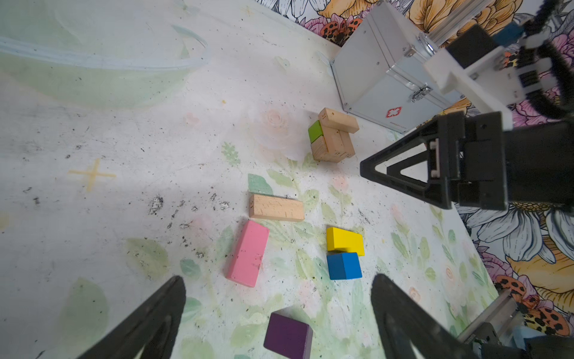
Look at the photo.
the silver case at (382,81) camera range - 41 cm
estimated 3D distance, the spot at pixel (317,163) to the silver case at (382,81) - 22 cm
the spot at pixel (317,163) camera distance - 35 cm
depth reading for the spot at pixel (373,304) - 10 cm
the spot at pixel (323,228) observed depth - 30 cm
